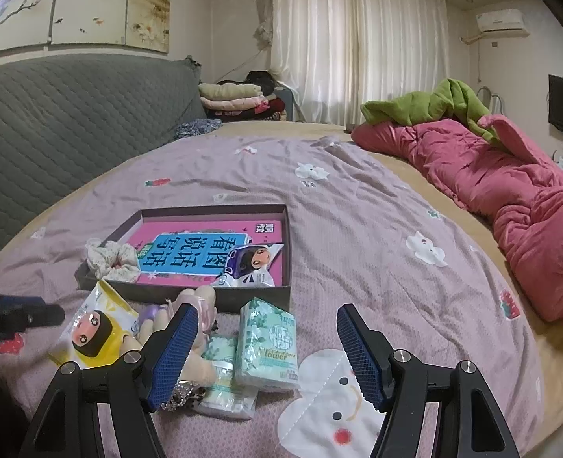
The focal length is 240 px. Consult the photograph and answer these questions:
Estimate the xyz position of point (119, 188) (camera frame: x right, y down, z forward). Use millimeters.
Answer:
(-462, -124, 583)

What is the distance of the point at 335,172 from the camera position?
25.88 inches

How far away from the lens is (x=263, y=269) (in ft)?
0.895

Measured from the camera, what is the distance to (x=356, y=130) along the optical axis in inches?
41.47

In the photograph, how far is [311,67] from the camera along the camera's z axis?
230.2 centimetres

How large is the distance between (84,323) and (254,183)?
0.477m

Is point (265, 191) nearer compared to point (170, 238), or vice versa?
point (170, 238)

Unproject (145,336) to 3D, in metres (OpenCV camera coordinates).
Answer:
(-0.124, 0.096, 0.180)

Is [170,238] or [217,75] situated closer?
[170,238]

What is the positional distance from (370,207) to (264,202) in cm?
21.9

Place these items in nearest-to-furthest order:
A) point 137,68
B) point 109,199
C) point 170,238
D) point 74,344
1. point 74,344
2. point 170,238
3. point 109,199
4. point 137,68

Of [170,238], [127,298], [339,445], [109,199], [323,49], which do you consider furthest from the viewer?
[323,49]

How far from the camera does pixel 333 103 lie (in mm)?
2514

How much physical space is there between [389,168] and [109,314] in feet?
2.808

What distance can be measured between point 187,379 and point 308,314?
0.475 feet

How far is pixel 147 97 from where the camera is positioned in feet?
3.343

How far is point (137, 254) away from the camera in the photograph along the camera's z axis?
0.344 metres

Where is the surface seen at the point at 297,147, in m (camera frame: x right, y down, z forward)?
(0.060, -0.303, 0.873)

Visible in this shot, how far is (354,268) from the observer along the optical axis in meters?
0.323

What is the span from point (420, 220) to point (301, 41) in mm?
2676

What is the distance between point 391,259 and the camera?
13.41 inches

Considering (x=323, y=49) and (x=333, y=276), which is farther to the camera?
(x=323, y=49)

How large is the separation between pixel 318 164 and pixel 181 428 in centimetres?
70.1
